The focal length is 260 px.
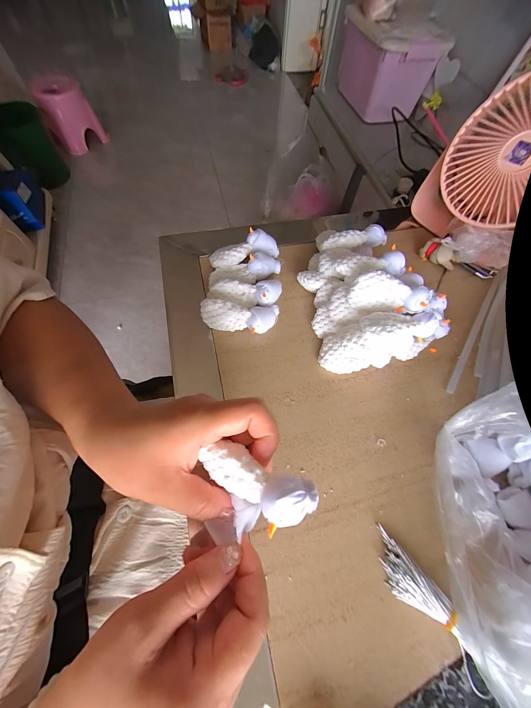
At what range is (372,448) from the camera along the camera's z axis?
0.855 feet

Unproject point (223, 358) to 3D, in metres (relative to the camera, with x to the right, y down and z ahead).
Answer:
(-0.049, 0.005, 0.297)

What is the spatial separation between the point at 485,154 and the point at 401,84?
95.4cm

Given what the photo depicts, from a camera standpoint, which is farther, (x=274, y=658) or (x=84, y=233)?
(x=84, y=233)

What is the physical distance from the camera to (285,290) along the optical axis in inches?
13.39

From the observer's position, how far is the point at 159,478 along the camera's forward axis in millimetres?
150

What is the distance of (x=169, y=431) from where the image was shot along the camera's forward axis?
0.499 ft

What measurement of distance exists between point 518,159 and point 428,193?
0.355 ft

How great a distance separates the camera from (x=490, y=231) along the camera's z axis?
1.053 ft

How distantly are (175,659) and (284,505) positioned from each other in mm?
85

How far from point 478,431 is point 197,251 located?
1.256 feet

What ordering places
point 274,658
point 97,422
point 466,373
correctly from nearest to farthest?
1. point 97,422
2. point 274,658
3. point 466,373

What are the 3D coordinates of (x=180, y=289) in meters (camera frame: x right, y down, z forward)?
(-0.134, -0.102, 0.403)

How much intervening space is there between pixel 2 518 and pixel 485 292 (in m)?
0.529

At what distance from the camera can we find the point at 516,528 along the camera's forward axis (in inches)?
8.97

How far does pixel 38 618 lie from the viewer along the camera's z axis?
0.542 feet

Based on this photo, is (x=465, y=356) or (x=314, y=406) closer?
(x=314, y=406)

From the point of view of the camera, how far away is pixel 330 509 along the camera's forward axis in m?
0.236

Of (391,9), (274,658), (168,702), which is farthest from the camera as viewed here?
(391,9)

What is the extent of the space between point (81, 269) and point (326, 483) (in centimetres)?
157.4

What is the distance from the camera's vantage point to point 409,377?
0.975 ft

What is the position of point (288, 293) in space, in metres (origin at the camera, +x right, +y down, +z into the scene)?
(0.031, -0.080, 0.338)

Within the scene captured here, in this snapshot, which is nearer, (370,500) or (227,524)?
(227,524)
